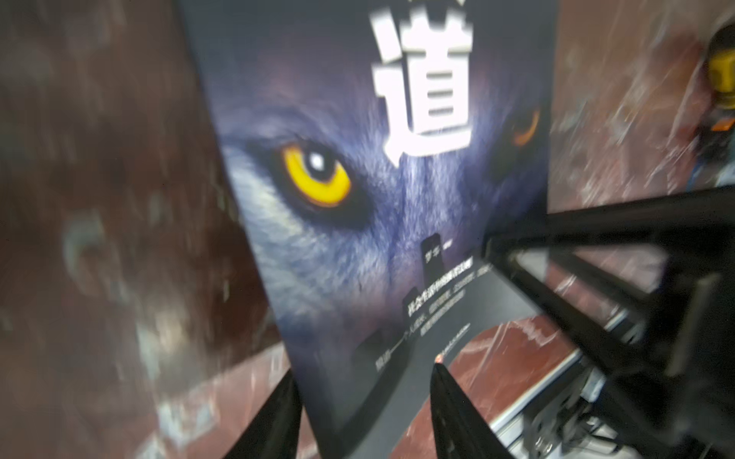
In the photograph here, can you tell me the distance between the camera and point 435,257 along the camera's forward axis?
11.3cm

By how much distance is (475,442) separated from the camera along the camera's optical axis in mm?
61

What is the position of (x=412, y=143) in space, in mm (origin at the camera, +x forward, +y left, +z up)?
(94, -17, 29)

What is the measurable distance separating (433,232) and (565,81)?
0.12 meters

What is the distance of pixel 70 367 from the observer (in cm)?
8.3

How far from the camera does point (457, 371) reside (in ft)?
0.56

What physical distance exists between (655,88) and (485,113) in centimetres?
18.9

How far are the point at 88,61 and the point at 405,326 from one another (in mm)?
126

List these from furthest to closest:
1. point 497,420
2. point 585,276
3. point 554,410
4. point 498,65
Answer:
1. point 554,410
2. point 497,420
3. point 585,276
4. point 498,65

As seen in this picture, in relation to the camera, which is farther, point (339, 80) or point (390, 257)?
point (390, 257)

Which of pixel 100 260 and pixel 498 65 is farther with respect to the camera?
pixel 498 65

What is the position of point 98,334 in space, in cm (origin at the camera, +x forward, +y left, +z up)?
(8.4, 8.8, -3.2)

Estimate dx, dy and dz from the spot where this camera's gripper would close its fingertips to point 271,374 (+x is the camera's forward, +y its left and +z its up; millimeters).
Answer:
(18, 42, -10)

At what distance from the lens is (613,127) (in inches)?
7.08

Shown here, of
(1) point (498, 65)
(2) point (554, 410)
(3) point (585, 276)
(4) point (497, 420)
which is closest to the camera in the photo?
(1) point (498, 65)

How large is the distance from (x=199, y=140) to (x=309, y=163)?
1.61 inches

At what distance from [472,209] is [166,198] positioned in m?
0.12

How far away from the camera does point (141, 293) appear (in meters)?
0.09

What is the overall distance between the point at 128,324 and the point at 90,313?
1.0cm

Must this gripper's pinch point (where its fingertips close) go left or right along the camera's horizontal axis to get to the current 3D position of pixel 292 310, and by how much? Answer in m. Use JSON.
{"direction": "left", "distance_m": 0.022}

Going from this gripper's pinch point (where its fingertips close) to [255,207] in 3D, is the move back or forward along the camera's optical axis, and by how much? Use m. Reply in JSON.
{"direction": "back", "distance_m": 0.029}

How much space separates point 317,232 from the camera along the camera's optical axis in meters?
0.08

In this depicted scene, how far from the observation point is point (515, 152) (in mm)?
127

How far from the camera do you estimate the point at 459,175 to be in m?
0.11

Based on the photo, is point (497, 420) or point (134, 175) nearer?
point (134, 175)

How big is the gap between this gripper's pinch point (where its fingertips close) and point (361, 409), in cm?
1.3

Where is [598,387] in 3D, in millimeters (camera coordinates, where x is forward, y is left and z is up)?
(240, -217, -139)
